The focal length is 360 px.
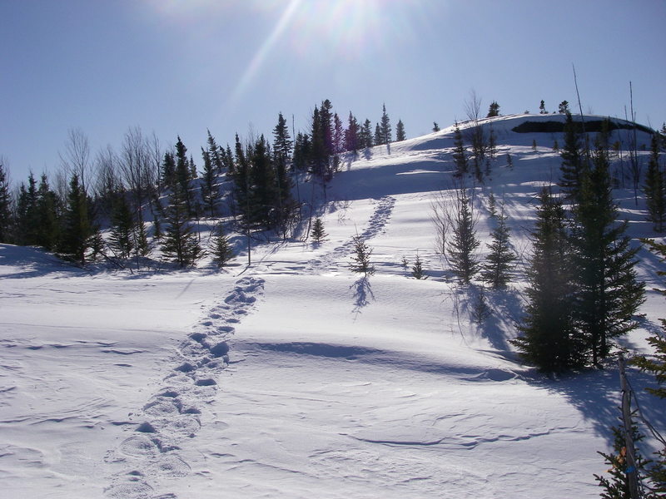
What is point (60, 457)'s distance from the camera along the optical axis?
371cm

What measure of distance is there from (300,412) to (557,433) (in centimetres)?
306

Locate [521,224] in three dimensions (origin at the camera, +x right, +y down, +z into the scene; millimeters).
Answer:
(12388, -1668, 23578)

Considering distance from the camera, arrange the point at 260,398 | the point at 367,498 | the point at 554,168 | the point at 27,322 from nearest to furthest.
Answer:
the point at 367,498, the point at 260,398, the point at 27,322, the point at 554,168

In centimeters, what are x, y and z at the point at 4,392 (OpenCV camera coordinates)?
(-430, 188, 470)

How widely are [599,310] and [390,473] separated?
5975 millimetres

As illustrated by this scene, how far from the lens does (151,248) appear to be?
1953cm

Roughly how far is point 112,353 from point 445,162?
1745 inches

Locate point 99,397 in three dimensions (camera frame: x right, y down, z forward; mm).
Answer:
(-3113, 1970, 4785)

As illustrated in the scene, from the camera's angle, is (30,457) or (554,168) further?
(554,168)

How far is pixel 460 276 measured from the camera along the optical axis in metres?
12.6

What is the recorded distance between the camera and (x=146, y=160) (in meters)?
39.2

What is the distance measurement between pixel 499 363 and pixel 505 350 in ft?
4.51

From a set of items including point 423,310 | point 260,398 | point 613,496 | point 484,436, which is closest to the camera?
point 613,496

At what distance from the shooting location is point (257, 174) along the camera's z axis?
3083 cm

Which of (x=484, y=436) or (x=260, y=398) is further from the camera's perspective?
(x=260, y=398)

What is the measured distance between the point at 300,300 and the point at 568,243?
6435 millimetres

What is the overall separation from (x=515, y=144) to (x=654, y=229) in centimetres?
2969

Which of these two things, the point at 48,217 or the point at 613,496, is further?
the point at 48,217

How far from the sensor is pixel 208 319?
7723 millimetres

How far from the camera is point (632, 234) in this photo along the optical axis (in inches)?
883

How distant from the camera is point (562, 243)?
7859mm

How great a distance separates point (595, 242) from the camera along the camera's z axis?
714cm
